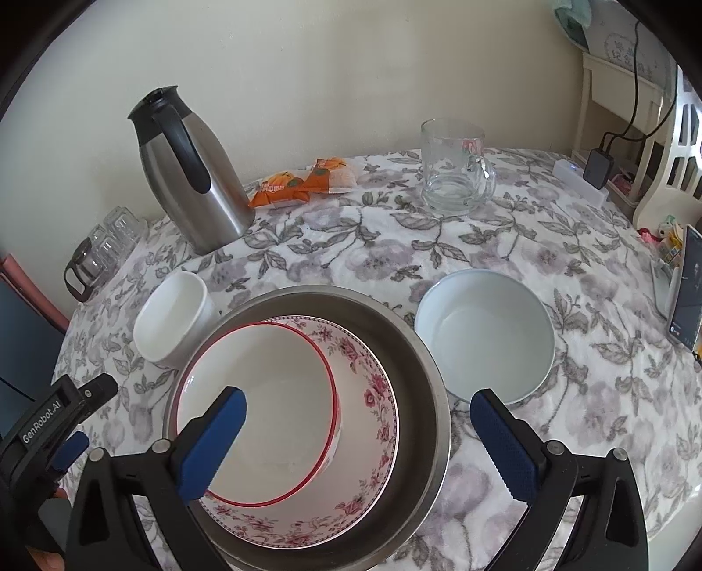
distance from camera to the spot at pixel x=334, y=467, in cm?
17
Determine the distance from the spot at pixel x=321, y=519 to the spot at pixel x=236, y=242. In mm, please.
361
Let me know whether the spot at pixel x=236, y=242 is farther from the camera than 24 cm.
Yep
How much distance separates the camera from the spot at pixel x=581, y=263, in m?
0.25
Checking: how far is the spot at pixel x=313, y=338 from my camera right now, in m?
0.22
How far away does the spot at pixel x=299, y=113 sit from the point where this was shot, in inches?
16
